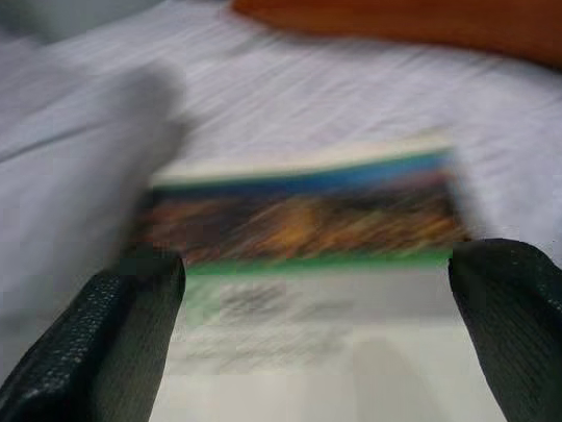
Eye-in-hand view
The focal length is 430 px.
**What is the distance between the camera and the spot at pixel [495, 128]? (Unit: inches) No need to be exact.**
about 12 in

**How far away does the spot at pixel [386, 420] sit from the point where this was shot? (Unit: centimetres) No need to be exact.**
about 16 cm

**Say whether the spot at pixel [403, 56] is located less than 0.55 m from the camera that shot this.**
yes

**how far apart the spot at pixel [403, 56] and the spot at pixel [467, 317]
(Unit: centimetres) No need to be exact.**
about 41 cm

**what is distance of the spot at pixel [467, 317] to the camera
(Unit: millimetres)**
about 90 mm

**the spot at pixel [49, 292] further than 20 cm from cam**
no

